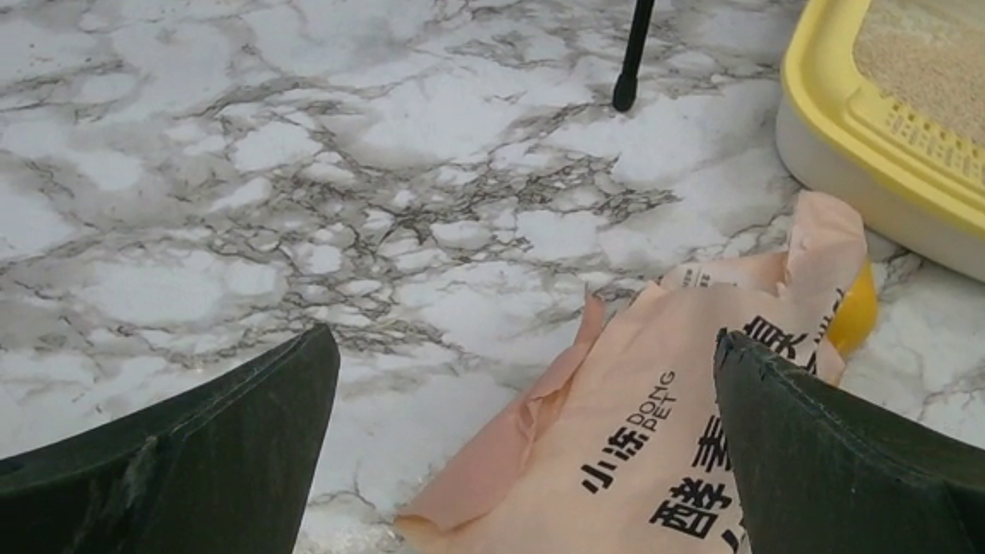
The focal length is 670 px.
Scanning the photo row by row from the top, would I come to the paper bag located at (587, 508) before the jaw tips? no
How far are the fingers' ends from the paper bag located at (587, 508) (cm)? 11.0
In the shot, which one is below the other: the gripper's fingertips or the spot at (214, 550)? the spot at (214, 550)
